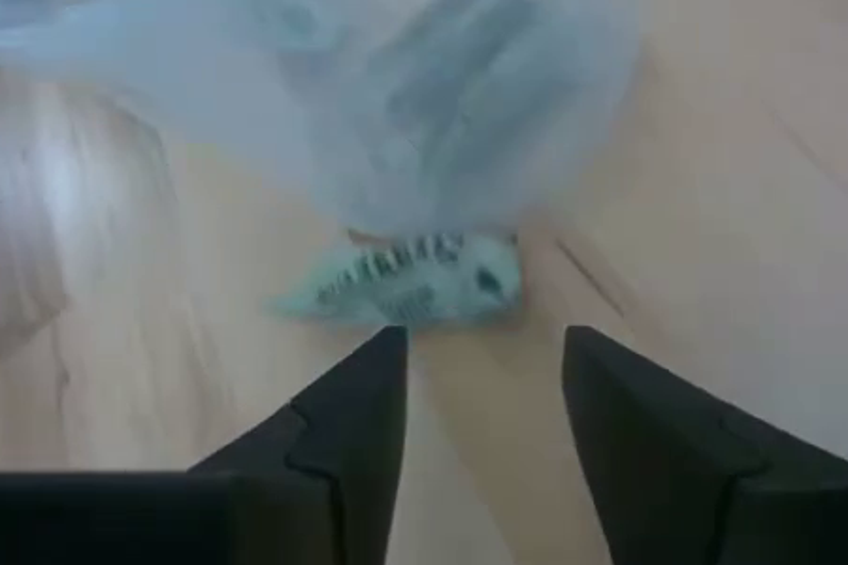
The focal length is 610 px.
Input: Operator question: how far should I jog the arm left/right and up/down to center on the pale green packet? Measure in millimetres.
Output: 8 to the left, 6 up
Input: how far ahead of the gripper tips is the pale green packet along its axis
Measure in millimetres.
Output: 17
